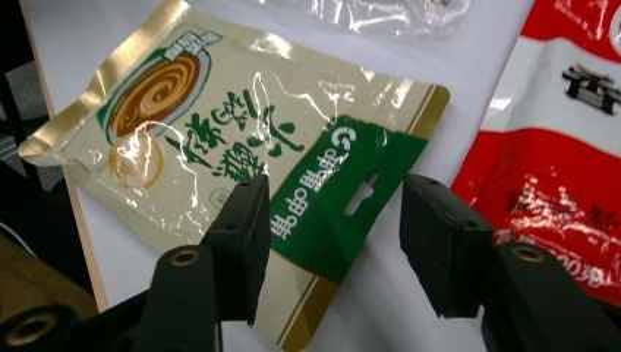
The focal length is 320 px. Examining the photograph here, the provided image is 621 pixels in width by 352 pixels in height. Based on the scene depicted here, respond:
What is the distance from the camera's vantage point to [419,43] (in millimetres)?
171

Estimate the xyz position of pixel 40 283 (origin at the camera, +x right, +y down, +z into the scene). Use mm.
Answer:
(-172, 69, 202)

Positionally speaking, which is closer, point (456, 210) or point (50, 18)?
point (456, 210)

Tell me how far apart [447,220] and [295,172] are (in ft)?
0.283

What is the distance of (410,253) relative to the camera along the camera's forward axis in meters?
0.091

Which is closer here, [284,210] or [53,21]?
[284,210]

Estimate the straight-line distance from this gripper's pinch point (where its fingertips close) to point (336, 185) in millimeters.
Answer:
28

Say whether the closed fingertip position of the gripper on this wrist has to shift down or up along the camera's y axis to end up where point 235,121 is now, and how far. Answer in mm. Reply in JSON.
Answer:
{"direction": "up", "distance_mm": 34}

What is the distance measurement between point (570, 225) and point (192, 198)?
14.9 centimetres

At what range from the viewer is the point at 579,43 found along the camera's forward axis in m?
0.148

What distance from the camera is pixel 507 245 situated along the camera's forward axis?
0.066 m

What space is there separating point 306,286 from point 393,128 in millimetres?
80

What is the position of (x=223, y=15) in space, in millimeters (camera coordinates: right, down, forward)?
(-56, -104, 205)

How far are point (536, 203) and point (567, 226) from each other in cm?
1.1

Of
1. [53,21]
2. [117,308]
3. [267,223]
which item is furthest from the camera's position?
[53,21]

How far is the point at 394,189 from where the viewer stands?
0.446ft

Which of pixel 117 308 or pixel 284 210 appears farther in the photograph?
pixel 284 210

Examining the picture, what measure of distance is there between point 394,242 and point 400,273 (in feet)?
0.040

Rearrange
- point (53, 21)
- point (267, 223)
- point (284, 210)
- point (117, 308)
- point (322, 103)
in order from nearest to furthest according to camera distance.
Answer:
1. point (117, 308)
2. point (267, 223)
3. point (284, 210)
4. point (322, 103)
5. point (53, 21)

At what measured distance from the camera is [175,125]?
16.1 cm

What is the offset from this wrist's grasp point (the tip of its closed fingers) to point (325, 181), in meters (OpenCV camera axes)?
(-0.002, -0.004, 0.030)

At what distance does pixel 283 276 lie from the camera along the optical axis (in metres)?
0.123

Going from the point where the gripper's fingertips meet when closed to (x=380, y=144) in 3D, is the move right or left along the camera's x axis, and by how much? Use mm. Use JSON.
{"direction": "right", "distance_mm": 23}

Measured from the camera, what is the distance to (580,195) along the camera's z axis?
0.356 ft

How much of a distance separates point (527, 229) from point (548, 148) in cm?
3.5

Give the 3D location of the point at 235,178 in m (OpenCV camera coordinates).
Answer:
(-0.036, 0.001, 0.151)

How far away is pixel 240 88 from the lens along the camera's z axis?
0.551ft
